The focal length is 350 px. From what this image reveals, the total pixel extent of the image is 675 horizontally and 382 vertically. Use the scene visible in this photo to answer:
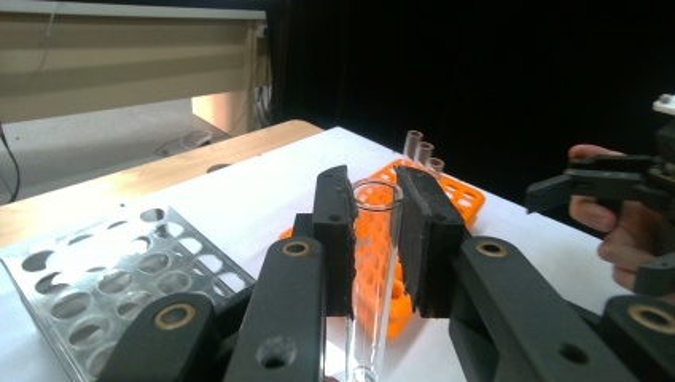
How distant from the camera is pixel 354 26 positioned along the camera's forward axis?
1.294 metres

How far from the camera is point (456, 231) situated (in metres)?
0.077

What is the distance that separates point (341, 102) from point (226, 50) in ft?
2.170

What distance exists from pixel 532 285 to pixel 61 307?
0.230m

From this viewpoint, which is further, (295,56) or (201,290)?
(295,56)

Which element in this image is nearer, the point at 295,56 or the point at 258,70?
the point at 295,56

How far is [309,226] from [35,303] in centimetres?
19.5

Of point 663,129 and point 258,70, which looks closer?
point 663,129

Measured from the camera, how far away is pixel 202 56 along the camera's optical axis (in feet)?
5.191

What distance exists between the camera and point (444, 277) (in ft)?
0.265

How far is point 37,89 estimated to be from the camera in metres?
1.199

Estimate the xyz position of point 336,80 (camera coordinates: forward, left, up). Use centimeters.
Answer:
(143.0, 0.2, 45.8)

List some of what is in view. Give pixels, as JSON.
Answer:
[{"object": "clear test tube", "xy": [371, 269]}]

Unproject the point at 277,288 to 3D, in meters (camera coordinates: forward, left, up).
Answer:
(0.062, 0.011, -0.017)

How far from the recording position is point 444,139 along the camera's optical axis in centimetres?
118.2

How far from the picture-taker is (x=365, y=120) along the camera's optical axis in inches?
54.63

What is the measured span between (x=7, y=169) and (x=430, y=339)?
1.799 m

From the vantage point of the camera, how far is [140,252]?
9.06 inches
